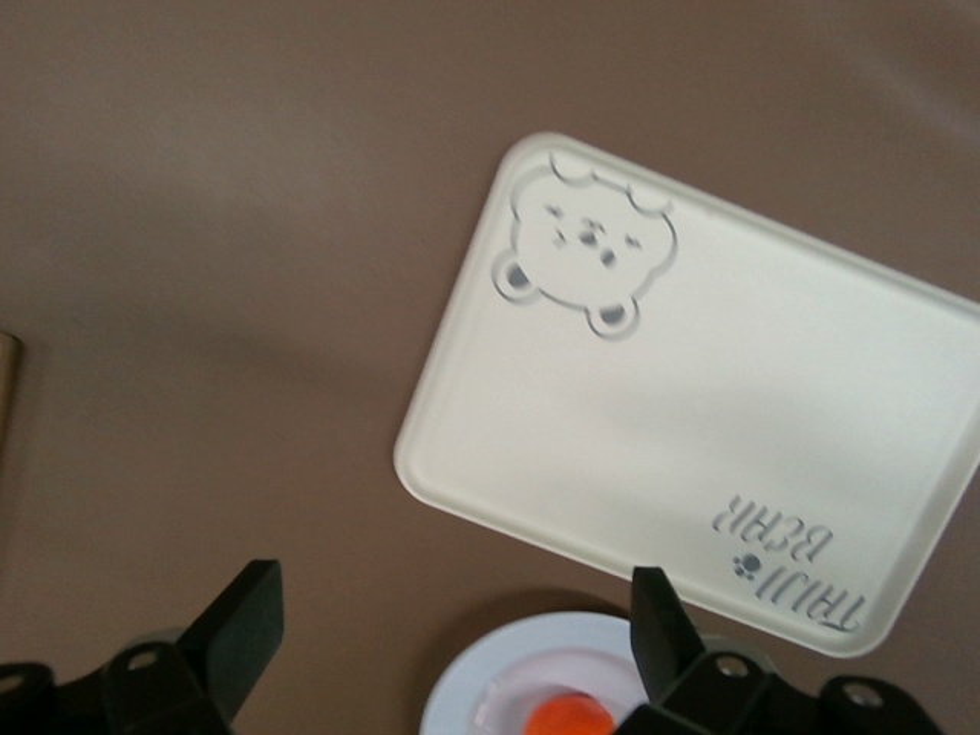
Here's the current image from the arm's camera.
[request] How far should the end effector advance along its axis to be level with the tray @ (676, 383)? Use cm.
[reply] 25.2 centimeters
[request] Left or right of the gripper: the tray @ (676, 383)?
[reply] right
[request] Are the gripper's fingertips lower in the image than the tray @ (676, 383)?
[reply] yes
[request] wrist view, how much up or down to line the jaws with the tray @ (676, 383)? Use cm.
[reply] 3.4 centimeters up
